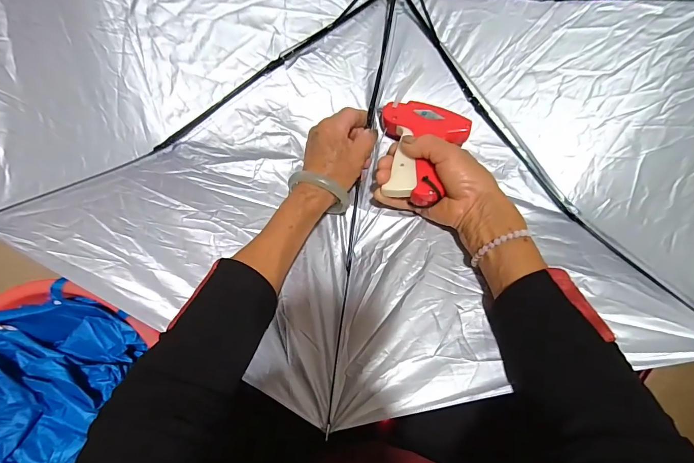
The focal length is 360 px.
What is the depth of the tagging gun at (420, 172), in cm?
38.9
